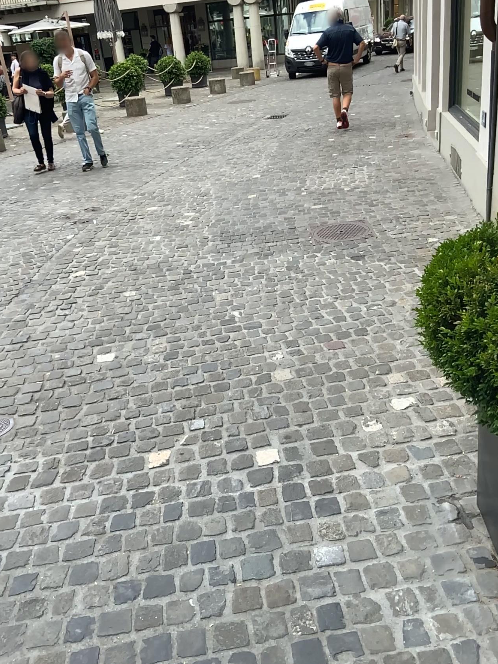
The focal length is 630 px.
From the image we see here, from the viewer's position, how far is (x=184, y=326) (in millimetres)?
3841

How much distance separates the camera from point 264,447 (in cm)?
263

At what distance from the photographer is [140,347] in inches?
144

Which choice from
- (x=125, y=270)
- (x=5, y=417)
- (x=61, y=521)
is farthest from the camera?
(x=125, y=270)

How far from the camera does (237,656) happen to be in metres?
1.76

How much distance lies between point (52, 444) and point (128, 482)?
0.52 m

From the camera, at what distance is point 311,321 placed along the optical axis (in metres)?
3.68

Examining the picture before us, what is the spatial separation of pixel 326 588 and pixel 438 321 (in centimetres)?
93

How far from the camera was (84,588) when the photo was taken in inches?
81.2

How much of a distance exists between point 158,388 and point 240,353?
506 mm

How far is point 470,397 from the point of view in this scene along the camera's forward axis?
4.76 feet

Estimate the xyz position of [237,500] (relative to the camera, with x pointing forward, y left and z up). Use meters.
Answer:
(2.35, 0.04, -0.62)

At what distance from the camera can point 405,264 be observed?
4273 millimetres

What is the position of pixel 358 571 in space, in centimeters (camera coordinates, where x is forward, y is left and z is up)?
(198, -34, -74)

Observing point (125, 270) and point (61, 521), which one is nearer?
point (61, 521)

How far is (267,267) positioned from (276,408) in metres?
1.89

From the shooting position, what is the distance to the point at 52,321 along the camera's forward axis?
4.16m

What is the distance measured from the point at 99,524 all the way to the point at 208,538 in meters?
0.43

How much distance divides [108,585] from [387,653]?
0.89 m

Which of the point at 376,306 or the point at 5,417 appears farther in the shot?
the point at 376,306

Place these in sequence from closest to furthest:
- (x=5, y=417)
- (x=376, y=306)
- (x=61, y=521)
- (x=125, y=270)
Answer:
1. (x=61, y=521)
2. (x=5, y=417)
3. (x=376, y=306)
4. (x=125, y=270)

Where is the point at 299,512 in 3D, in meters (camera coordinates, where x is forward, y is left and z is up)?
(2.26, -0.18, -0.64)
